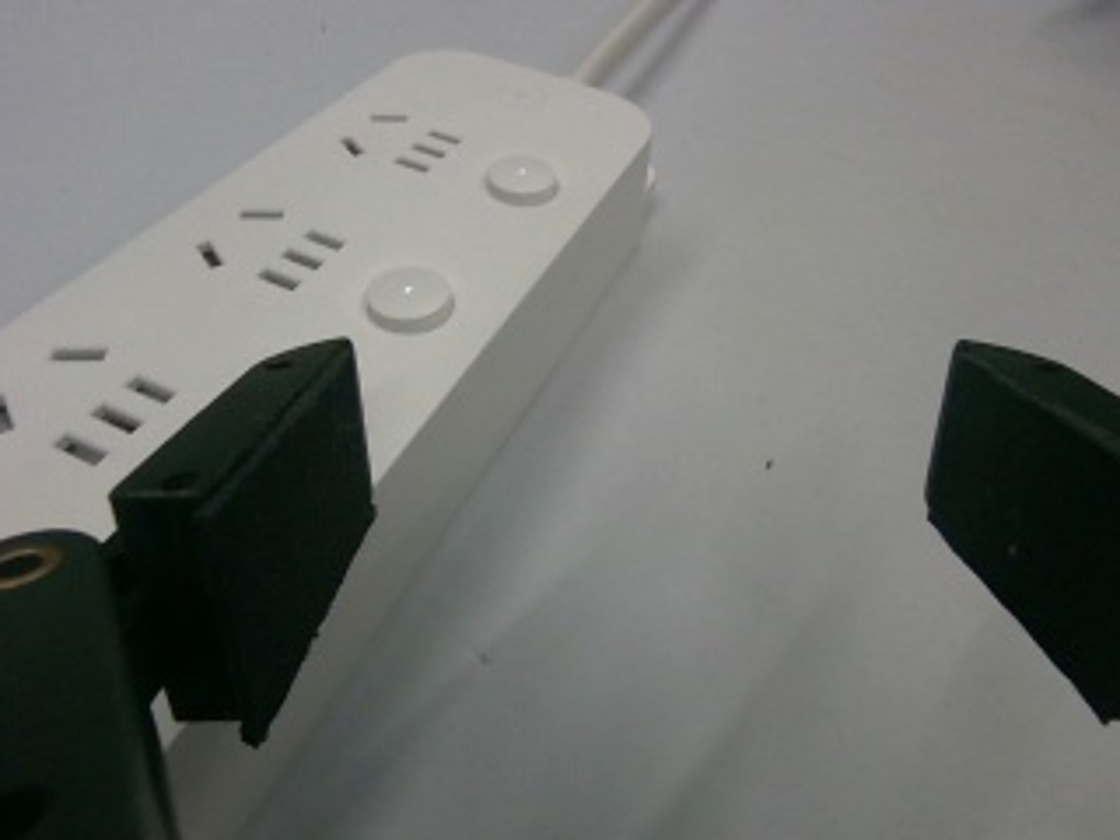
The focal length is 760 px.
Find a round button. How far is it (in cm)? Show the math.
Position in the image: (411, 302)
Edges: (365, 299), (453, 299)
Size in pixels = 453 - 365 = 88 px
Actual size ≈ 1.5 cm
Distance = focal length · actual size / size in pixels = 760 · 1.5 / 88 = 13.0 cm
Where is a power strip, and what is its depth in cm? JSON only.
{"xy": [421, 232], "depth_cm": 14.3}
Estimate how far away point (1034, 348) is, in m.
0.186
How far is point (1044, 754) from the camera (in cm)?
12.0
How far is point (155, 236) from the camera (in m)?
0.135
